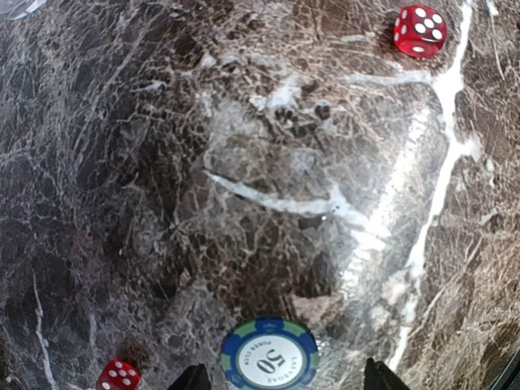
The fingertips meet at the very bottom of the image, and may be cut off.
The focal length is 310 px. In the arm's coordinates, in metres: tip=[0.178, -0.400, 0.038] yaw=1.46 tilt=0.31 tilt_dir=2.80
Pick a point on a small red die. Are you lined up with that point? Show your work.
Small red die: at (118, 381)
Going straight down, the gripper lands at: (282, 347)
Offset right in the picture ≈ -0.069 m
Offset up in the picture ≈ -0.015 m
Picture right, in the arm's axes = (cos(yaw), sin(yaw)) = (cos(1.46), sin(1.46)) = (0.111, 0.994)
Picture up, in the arm's axes = (-sin(yaw), cos(yaw)) = (-0.994, 0.111)
Move = offset right · picture right + offset up · picture up = -0.069 · (0.111, 0.994) + (-0.015) · (-0.994, 0.111) = (0.007, -0.070) m
Target = tip + move = (0.178, -0.400) + (0.007, -0.070) = (0.185, -0.470) m
Distance to move = √(0.007² + (-0.070)²) = 0.070 m
Lined up (within 0.02 m)? 0.070 ≥ 0.02, so no
